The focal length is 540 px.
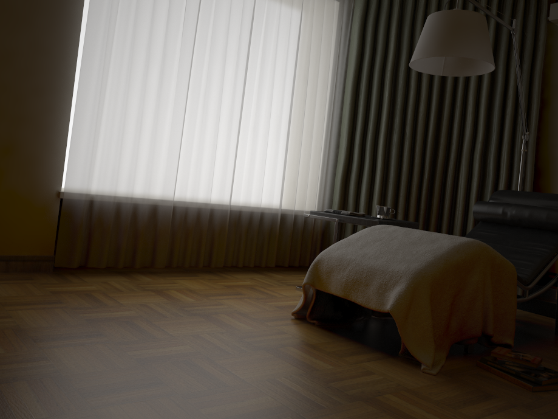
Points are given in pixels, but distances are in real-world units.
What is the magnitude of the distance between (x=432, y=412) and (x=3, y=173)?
249 cm

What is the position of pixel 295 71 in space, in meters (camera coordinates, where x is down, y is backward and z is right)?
(-1.06, -4.05, 0.13)

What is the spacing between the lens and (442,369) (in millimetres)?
2215

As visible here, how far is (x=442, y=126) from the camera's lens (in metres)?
4.30

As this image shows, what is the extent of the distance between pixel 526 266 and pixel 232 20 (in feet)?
8.02

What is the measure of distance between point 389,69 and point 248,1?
1.28m

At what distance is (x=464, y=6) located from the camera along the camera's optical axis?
426 centimetres

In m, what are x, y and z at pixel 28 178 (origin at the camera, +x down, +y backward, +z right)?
(-0.18, -3.04, -1.43)

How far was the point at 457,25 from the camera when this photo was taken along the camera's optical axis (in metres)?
2.74

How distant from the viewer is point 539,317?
11.7ft

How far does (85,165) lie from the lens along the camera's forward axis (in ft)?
10.3

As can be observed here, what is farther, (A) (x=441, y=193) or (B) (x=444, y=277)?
(A) (x=441, y=193)

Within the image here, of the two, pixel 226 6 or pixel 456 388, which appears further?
pixel 226 6

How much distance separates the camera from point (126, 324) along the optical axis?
91.0 inches

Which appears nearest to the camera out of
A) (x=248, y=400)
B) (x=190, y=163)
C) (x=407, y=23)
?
(x=248, y=400)

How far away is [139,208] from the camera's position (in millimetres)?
3399

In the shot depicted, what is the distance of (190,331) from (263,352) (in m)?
0.35

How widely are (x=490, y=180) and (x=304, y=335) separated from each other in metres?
2.48

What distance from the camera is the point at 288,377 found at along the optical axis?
1915 mm

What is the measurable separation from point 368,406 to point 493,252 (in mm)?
1180

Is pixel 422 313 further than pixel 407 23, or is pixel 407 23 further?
pixel 407 23

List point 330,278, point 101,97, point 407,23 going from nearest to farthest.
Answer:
point 330,278 → point 101,97 → point 407,23

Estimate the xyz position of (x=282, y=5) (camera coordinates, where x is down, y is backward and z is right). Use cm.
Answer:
(-153, -395, 3)
